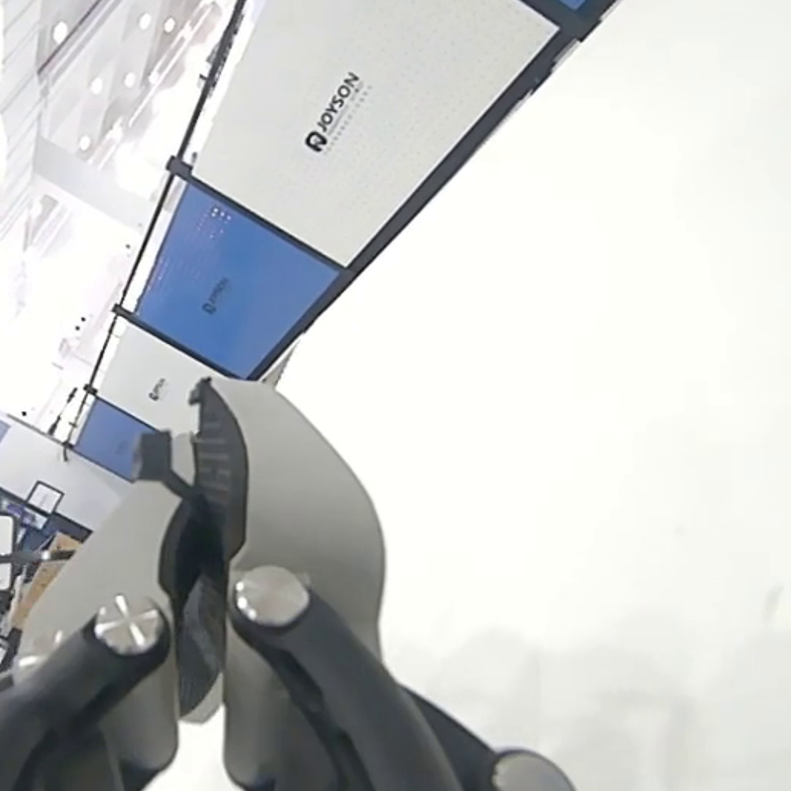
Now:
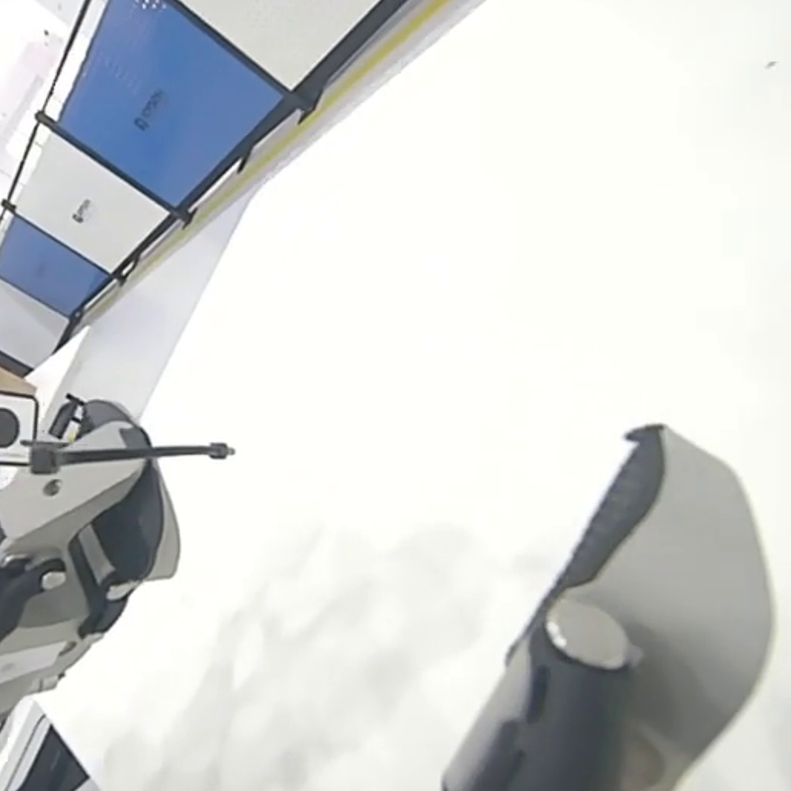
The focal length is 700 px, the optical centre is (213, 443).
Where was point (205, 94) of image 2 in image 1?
[266, 278]
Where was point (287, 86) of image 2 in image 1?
[342, 264]
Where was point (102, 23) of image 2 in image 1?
[170, 229]
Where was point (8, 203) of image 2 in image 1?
[90, 388]
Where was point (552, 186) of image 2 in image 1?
[571, 252]
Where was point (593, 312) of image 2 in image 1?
[630, 356]
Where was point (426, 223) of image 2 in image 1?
[450, 320]
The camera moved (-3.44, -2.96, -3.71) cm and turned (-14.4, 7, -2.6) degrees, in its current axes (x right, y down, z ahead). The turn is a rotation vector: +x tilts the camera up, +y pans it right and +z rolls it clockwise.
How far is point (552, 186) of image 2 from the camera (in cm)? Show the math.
Match in image 1: (571, 252)
Lens distortion: small
Without the rotation = (571, 252) rotated by (14.4, -7, 2.6) degrees = (511, 78)
Shift in y = 78 - 186 = -108 px
Pixels from centre = 78 - 443 = -365 px
Depth = (focal length · move down - pixels from centre · move ahead) / shift = (700 · (-2.96) - (-365) · (-3.71)) / (-108) = (-2072 - 1354.15) / (-108) = -3426.15 / (-108) = 31.7 cm
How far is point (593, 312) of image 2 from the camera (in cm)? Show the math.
Match in image 1: (630, 356)
Lens distortion: small
Without the rotation = (630, 356) rotated by (14.4, -7, 2.6) degrees = (549, 197)
Shift in y = 197 - 312 = -115 px
Pixels from centre = 197 - 443 = -246 px
Depth = (focal length · move down - pixels from centre · move ahead) / shift = (700 · (-2.96) - (-246) · (-3.71)) / (-115) = (-2072 - 912.66) / (-115) = -2984.66 / (-115) = 26.0 cm
